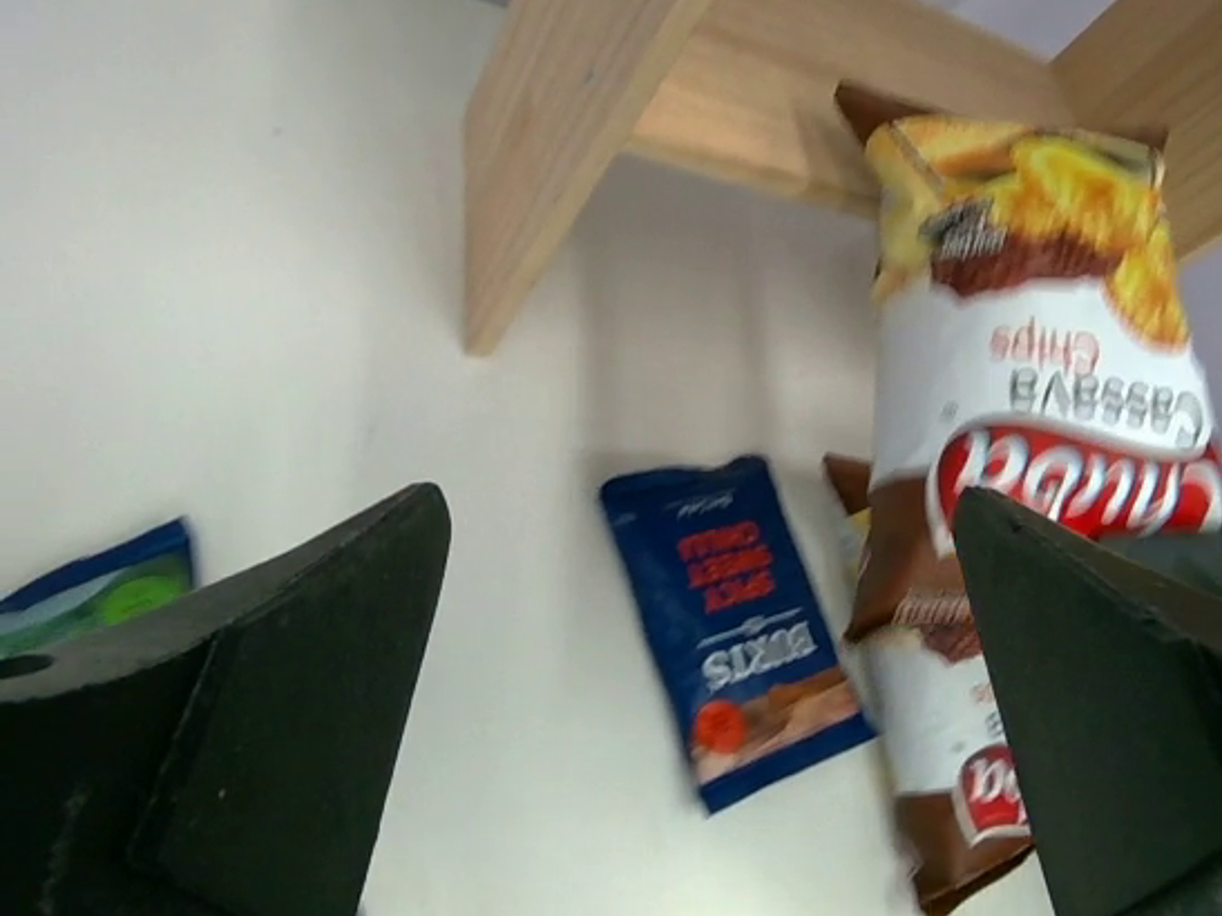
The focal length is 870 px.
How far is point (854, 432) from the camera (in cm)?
67.9
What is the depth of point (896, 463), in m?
0.343
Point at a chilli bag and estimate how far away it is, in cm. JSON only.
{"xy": [738, 628], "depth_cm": 51.7}
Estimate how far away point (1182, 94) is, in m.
0.561
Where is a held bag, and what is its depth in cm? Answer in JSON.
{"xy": [1039, 360], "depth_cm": 33.8}
